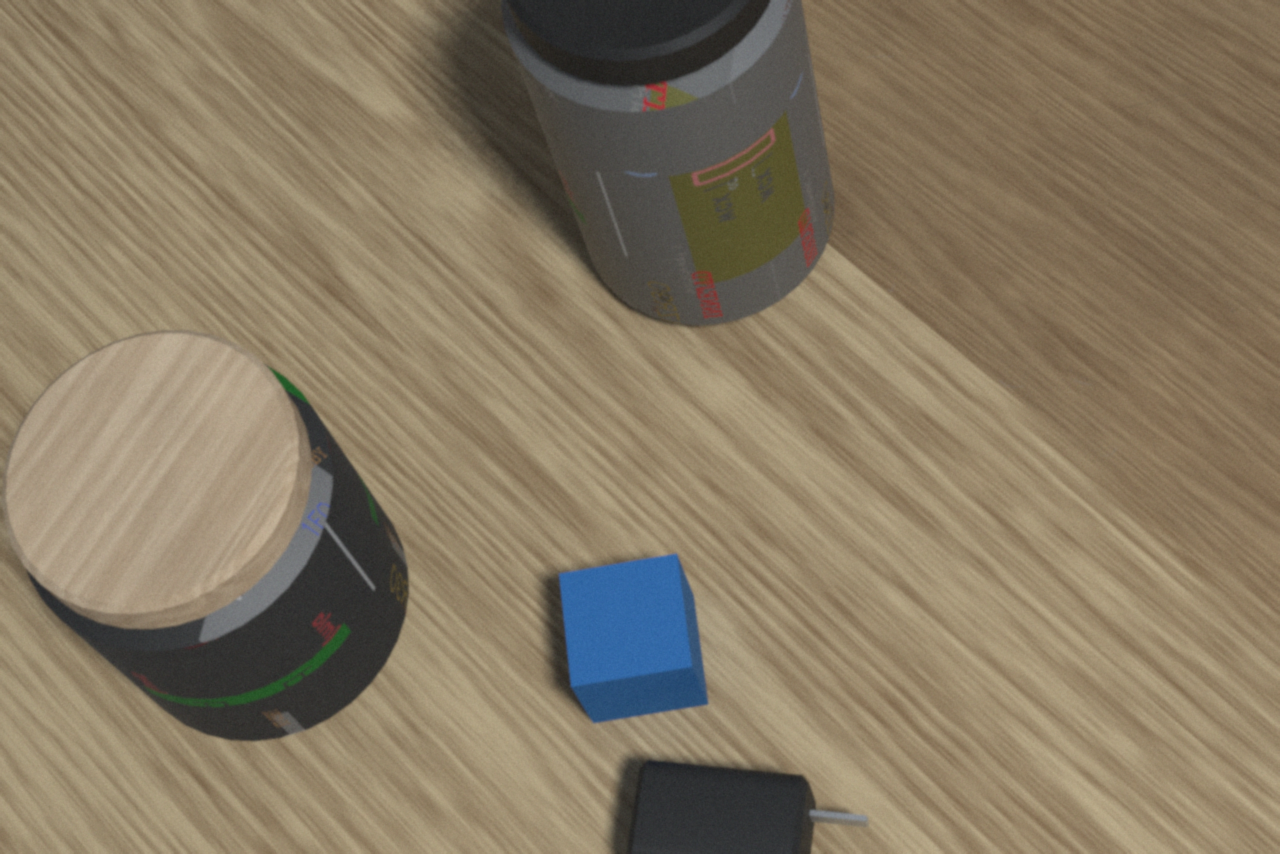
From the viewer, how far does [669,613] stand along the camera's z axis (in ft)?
1.978

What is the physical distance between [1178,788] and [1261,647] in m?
0.045

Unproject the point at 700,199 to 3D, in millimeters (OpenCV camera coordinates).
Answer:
(16, -60, 603)

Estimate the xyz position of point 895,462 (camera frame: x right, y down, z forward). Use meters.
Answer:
(0.072, 0.010, 0.646)

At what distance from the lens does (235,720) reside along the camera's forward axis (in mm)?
618

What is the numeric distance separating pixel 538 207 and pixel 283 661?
0.585ft

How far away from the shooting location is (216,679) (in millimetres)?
588

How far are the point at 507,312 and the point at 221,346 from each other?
129 mm

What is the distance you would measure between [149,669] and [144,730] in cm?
7.3

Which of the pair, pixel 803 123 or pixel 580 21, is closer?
pixel 580 21

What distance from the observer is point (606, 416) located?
0.667 metres

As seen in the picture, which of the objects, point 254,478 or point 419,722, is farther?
point 419,722

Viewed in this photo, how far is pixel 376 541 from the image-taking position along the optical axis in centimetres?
61.7

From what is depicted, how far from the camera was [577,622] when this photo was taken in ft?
1.989

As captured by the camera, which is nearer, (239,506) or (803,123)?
(239,506)

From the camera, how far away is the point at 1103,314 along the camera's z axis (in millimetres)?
655

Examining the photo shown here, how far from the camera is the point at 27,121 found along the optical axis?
746 mm
